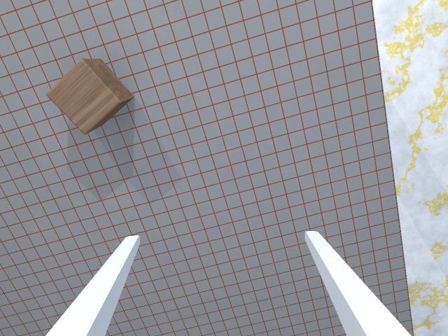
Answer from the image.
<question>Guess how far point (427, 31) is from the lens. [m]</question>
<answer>0.827 m.</answer>
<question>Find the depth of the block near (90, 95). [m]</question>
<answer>0.232 m.</answer>
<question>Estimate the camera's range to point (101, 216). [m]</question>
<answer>0.308 m.</answer>
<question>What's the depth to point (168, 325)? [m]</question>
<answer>0.351 m.</answer>
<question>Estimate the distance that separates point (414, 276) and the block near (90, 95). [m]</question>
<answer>1.199 m.</answer>
